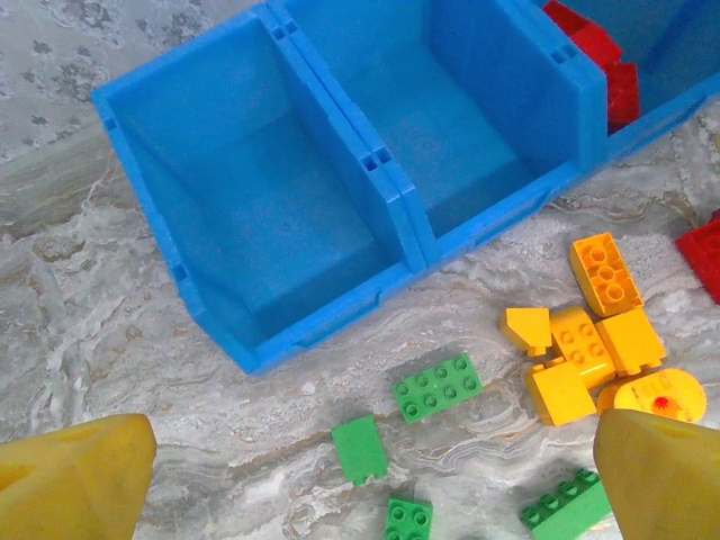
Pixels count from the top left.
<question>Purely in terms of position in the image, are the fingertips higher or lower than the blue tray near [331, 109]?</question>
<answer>In the image, the fingertips appear lower than the blue tray near [331, 109].</answer>
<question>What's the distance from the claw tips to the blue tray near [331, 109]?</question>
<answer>0.262 metres from the fingertips.</answer>
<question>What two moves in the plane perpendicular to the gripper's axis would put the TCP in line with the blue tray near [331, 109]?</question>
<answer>In the gripper's frame, pointing the fingers straight at the blue tray near [331, 109] calls for a shift of 0.028 metres left and 0.041 metres up.</answer>
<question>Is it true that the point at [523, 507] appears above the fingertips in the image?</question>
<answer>No.</answer>
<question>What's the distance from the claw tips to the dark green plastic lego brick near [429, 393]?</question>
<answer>0.252 metres from the fingertips.</answer>
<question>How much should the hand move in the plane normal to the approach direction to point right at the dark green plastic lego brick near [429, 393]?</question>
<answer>The gripper should go 0.045 metres right and 0.156 metres down.</answer>
